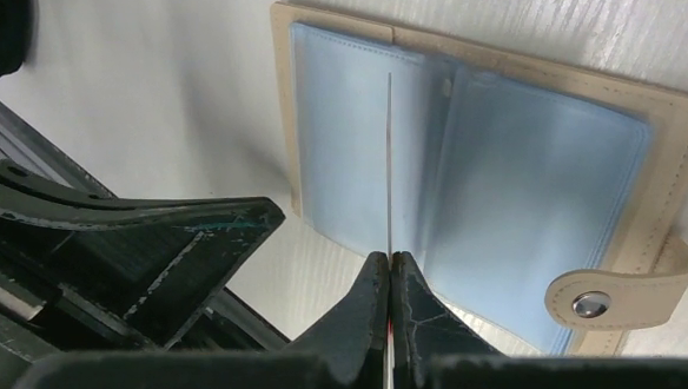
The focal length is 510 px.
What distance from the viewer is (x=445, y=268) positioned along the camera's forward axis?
0.644 ft

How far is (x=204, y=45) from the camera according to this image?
0.257m

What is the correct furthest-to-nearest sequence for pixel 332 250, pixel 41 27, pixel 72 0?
pixel 41 27 → pixel 72 0 → pixel 332 250

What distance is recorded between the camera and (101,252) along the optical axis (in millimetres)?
223

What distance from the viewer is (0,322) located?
0.197 meters

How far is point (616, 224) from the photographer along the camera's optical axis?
0.141 metres

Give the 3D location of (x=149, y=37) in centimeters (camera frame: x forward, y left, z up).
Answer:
(28.7, 10.4, 8.5)

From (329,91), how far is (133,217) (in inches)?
3.90

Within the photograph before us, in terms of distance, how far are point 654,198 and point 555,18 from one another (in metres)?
0.058

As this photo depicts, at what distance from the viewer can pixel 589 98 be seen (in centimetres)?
13.9

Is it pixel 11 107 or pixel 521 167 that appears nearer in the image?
pixel 521 167

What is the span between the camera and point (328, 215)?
0.766ft

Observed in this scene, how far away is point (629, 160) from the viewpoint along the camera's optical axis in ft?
0.432

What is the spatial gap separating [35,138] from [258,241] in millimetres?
352

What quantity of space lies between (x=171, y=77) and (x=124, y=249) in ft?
0.353

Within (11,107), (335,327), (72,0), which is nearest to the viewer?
(335,327)

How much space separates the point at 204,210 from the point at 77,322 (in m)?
0.066

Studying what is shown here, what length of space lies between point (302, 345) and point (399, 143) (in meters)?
0.119

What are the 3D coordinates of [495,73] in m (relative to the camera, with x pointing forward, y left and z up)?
(0.154, -0.047, 0.037)

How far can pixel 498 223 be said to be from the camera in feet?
0.558

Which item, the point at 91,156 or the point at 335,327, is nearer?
the point at 335,327

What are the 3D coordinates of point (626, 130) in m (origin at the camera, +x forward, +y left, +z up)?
(0.130, -0.076, 0.017)

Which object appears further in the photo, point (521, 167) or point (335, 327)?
point (521, 167)
